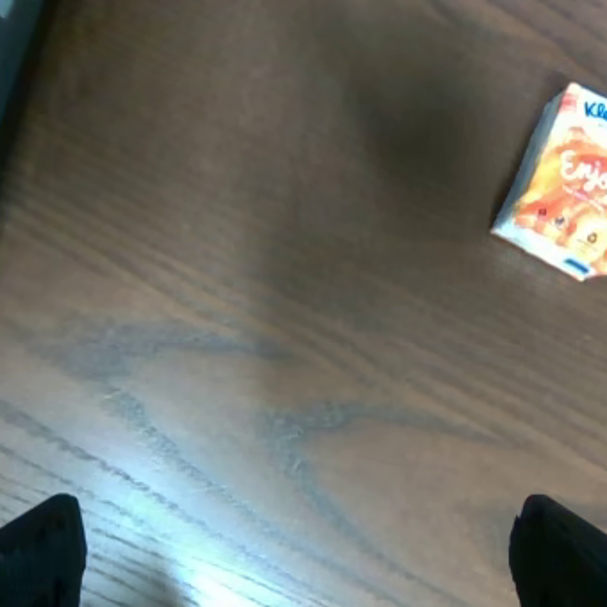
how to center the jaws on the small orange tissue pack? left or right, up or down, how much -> 11.8 cm to the right, 0.8 cm up
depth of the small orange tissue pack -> 24.7 cm
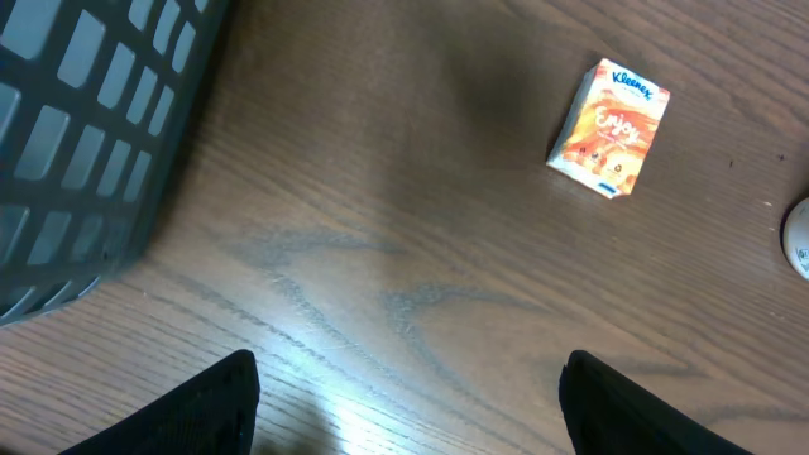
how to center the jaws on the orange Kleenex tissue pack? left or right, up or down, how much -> 11.9 cm to the right, 0.8 cm up
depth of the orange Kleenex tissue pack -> 24.9 cm
